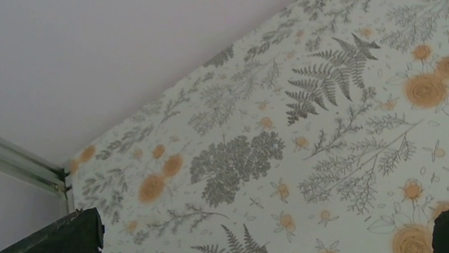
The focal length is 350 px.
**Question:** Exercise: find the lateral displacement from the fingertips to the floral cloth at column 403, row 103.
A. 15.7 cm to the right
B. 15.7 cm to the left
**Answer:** A.

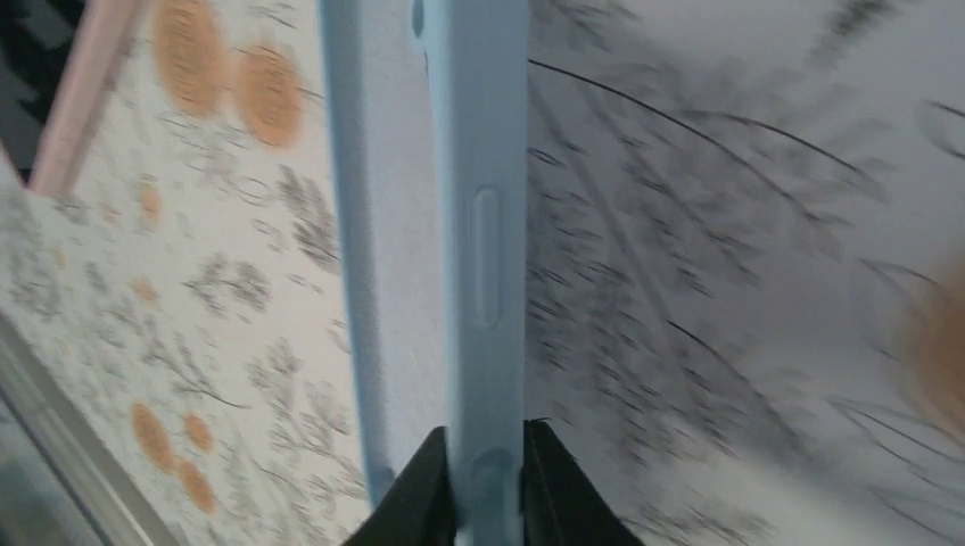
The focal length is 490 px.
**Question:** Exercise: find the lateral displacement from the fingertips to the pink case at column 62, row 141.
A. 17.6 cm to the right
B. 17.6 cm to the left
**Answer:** B.

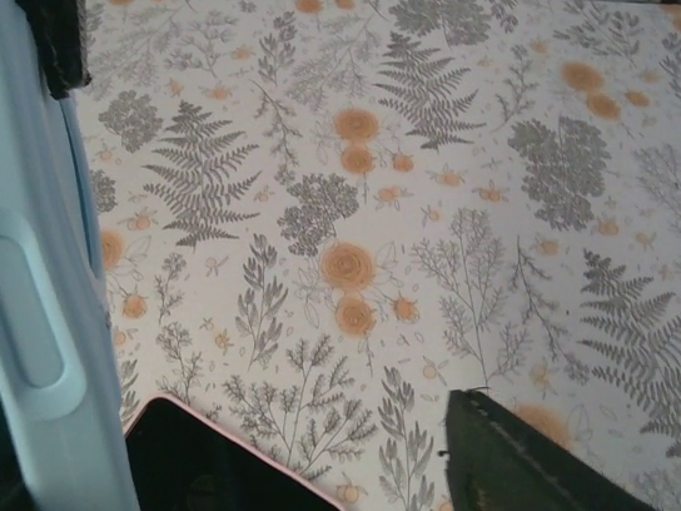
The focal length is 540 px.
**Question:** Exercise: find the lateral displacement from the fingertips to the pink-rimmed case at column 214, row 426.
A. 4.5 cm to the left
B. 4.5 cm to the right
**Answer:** A.

